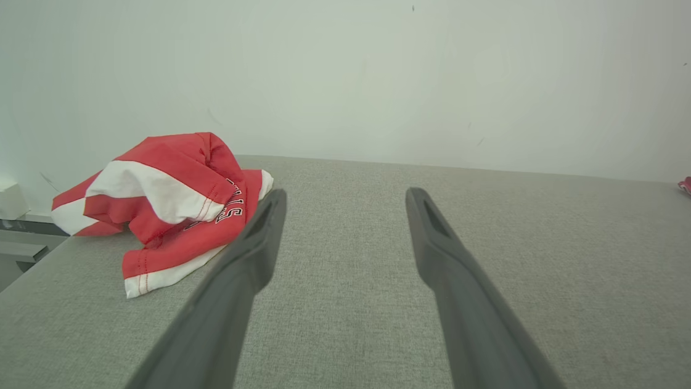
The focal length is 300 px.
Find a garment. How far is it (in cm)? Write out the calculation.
Pixel: (173, 187)
Endpoints: (130, 149), (205, 263)
Apparent span = √((205 - 130)² + (263 - 149)²) = 136 px
Actual span ≈ 12.7 cm
Depth = focal length · actual span / apparent span = 300 · 12.7 / 136 = 28.0 cm
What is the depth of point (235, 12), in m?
0.549
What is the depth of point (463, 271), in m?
0.075
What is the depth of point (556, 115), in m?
0.604
